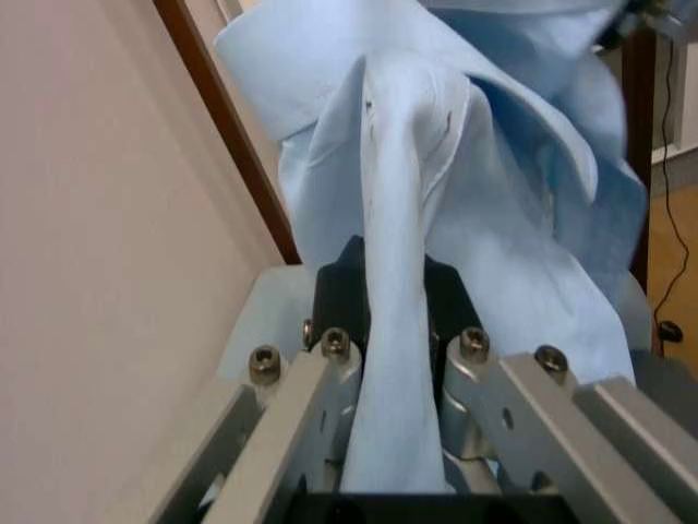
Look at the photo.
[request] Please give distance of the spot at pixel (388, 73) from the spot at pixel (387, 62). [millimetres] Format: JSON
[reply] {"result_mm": 5}
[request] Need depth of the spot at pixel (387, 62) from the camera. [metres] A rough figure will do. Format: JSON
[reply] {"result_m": 0.12}
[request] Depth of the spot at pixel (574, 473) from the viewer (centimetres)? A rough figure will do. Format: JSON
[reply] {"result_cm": 6}
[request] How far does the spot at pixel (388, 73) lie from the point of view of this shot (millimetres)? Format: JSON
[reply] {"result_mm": 118}
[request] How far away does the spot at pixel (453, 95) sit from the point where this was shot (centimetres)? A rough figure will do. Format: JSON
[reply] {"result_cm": 12}
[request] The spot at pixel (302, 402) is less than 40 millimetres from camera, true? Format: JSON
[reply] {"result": false}
